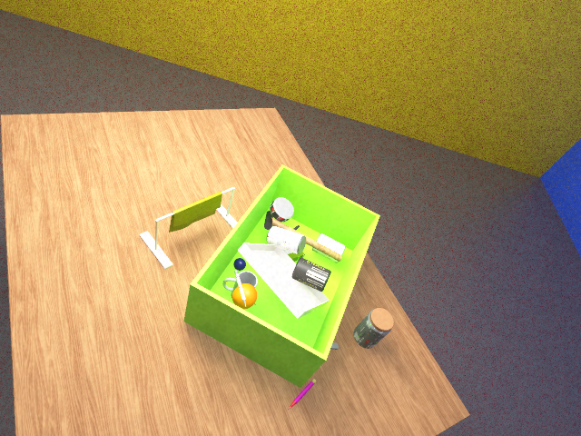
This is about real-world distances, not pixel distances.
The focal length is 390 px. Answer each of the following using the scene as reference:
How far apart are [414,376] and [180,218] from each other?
92.0 centimetres

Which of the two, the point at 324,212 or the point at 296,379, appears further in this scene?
the point at 324,212

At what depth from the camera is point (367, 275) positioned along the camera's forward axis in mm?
1486

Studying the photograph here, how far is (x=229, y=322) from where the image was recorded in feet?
3.47

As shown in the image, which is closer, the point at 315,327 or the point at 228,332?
the point at 228,332

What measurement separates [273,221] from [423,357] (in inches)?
27.27

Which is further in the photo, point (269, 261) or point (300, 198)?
point (300, 198)

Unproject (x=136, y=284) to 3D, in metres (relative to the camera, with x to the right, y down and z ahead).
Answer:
(-0.478, 0.207, 1.204)

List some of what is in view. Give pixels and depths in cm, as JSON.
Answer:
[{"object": "tray", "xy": [284, 275], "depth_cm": 121.7}, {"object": "hammer", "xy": [316, 244], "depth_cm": 137.8}, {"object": "can", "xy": [281, 209], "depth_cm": 134.7}, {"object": "jar", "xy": [373, 328], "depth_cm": 119.7}]

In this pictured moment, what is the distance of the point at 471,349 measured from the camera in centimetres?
256.2

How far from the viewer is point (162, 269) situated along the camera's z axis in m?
1.26

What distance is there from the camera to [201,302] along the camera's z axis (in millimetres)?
1053

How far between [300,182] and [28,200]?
36.18 inches

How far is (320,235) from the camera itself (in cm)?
144.7

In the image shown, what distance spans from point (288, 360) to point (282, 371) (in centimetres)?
8.3

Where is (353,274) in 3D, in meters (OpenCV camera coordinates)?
(0.194, 0.175, 1.192)

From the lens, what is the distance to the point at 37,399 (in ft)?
3.10

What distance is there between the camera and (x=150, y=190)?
145.8 centimetres
